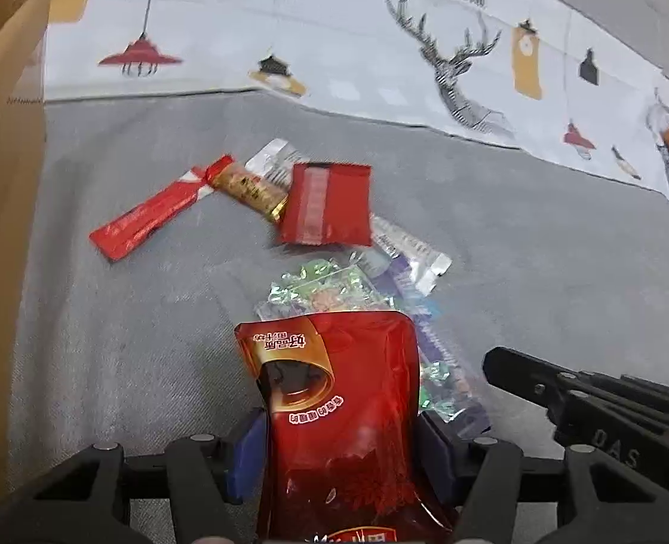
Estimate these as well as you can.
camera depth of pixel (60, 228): 223 millimeters
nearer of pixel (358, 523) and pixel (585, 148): pixel (358, 523)
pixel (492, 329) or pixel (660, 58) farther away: pixel (660, 58)
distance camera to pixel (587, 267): 390 millimeters
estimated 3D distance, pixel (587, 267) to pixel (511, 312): 150 millimeters
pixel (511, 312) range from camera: 307 millimeters
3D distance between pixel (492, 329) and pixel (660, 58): 854 millimeters
